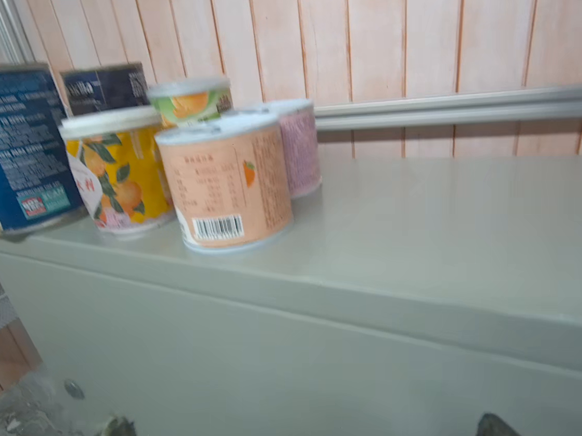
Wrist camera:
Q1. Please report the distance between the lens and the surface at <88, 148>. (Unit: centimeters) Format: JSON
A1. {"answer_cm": 23.2}

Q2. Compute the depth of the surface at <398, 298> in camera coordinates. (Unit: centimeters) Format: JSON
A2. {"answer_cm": 14.6}

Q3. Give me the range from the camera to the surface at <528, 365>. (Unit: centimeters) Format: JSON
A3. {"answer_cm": 13.2}

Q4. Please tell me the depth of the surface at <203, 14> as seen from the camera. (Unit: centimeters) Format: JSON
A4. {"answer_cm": 55.0}

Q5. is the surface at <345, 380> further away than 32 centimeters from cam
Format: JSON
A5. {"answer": false}

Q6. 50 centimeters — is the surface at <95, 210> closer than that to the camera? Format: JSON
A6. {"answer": true}

